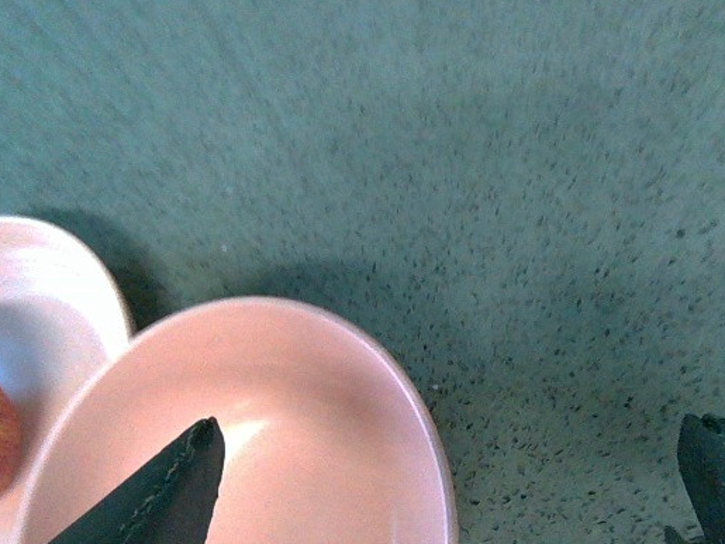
distance camera to pixel (287, 3): 12.4 inches.
pixel (451, 299) depth: 8.7 inches.
the bowl located at (290, 481) camera range: 8.1 inches.
depth reading for pixel (106, 391): 7.4 inches.
front-most of the plate located at (14, 305), pixel (604, 306): Pixel (604, 306).
distance from camera to pixel (439, 368): 8.3 inches.
pixel (425, 344) camera range: 8.5 inches.
